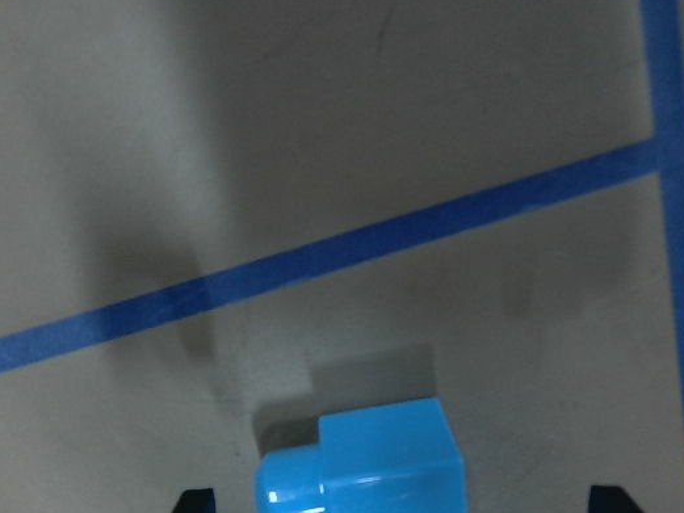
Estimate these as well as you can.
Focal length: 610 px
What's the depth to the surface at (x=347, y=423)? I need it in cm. The depth is 18.2 centimetres.
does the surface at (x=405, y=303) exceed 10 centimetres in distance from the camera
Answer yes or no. Yes
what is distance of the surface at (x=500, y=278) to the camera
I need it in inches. About 7.0 inches.
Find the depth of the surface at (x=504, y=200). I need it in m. Its depth is about 0.170 metres.
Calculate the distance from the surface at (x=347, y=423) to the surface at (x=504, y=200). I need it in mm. Best guess: 80 millimetres.
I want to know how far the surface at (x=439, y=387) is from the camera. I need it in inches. It's 7.4 inches away.
